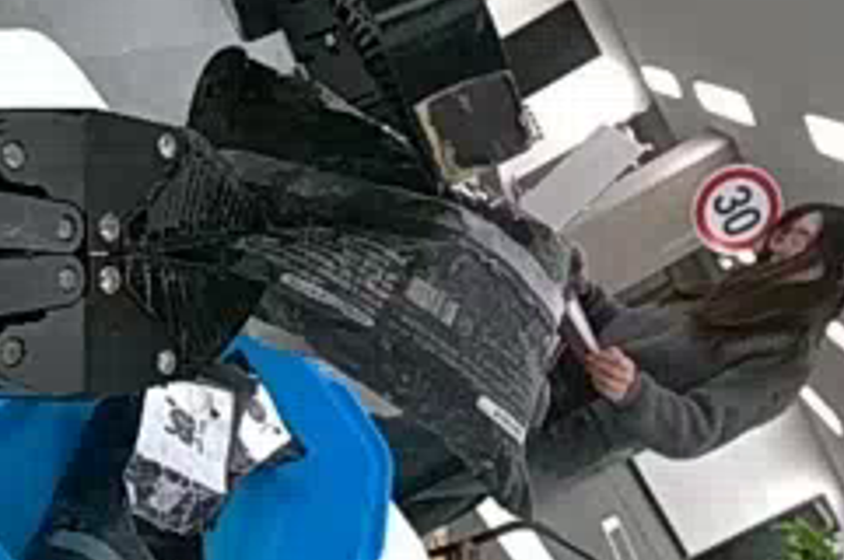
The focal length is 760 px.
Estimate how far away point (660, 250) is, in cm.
559.9
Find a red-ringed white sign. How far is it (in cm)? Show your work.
Position in the image: (737, 204)
Opposite edges: (694, 223), (780, 194)
Span in pixels = √((780 - 694)² + (223 - 194)²) = 91 px
Physical span ≈ 44.4 cm
Depth = focal length · physical span / span in pixels = 760 · 44.4 / 91 = 370.8 cm
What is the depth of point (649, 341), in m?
1.58
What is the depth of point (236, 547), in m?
0.49
